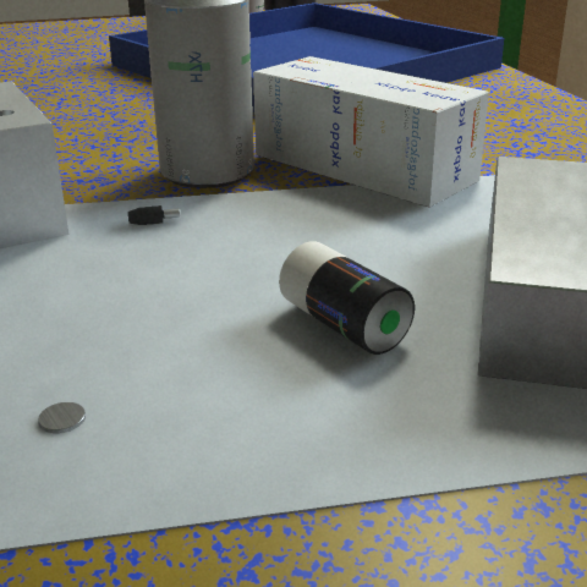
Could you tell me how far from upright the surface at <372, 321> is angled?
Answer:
1°
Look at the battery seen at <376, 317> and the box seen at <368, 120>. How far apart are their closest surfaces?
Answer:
5.1 in
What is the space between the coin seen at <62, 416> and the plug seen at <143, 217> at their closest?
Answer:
7.0 in
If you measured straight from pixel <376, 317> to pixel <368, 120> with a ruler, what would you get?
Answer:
8.2 in
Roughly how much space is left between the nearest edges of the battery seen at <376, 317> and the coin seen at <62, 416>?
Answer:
4.4 in
